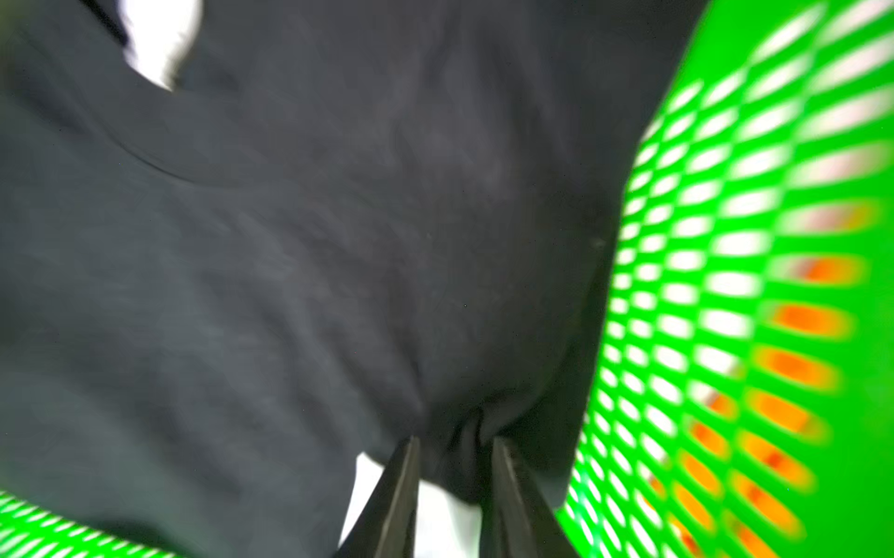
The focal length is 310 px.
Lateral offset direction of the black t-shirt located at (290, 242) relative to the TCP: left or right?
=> Left
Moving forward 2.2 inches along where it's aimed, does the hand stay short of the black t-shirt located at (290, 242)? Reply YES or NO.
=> NO
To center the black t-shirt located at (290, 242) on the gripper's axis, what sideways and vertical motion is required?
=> 2.2 inches left, 2.0 inches up
